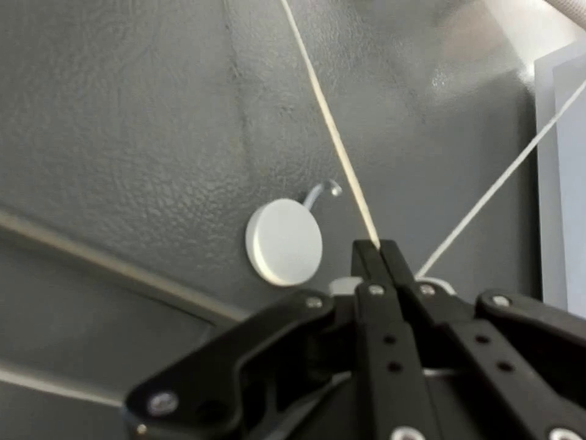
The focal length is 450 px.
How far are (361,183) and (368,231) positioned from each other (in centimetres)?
2.5

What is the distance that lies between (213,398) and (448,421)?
0.146 ft

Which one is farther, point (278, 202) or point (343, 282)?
point (278, 202)

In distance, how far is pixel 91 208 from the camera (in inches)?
5.30

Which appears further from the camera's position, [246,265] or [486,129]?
[486,129]

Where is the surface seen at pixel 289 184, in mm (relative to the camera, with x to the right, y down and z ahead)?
(-2, -15, 189)

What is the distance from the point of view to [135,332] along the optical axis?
0.147 m

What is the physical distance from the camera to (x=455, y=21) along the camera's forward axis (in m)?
0.341

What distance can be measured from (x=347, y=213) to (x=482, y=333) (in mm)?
112

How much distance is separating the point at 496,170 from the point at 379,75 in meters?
0.135

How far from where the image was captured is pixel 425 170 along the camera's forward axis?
264mm

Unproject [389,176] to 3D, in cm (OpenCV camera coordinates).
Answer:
(5.1, -2.3, 23.8)

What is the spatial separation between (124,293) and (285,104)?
0.105 metres

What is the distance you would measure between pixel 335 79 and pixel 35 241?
157mm

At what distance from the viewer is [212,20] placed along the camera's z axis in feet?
0.598

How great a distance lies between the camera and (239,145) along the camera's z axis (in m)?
0.176

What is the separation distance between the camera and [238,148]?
17.5cm

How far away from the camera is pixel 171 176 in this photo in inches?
6.06

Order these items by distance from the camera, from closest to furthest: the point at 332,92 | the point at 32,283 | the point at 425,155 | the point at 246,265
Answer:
the point at 32,283 → the point at 246,265 → the point at 332,92 → the point at 425,155

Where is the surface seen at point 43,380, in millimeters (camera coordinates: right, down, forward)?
(-72, 46, 129)

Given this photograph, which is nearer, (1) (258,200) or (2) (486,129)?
(1) (258,200)

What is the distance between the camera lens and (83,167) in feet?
0.446

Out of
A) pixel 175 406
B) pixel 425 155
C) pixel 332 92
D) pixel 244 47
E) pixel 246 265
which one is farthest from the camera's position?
pixel 425 155
